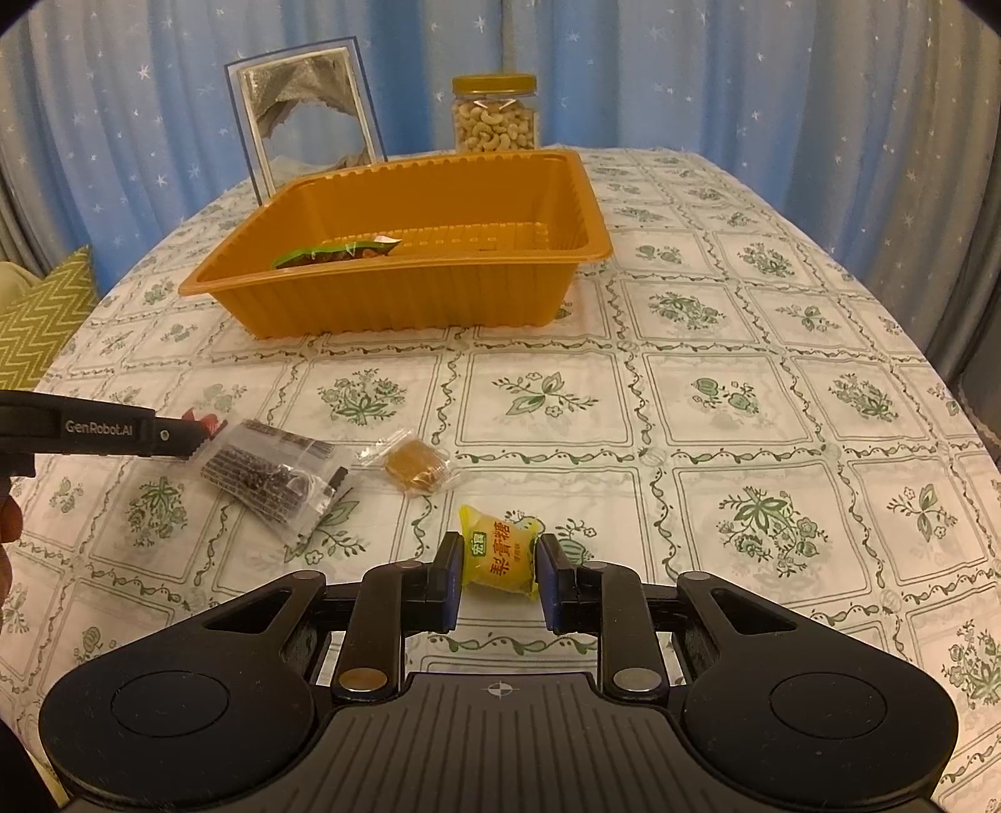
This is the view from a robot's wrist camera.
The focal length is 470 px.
In the robot's view, is the brown sweet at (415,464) narrower than 5 centimetres? (Y/N) Y
quick depth q: does the brown sweet need to go farther from the cam or closer to the cam to get to the orange tray at (495,232)? farther
Using the brown sweet as the anchor, which vertical direction in the image is the orange tray at (495,232)? Answer up or down. up
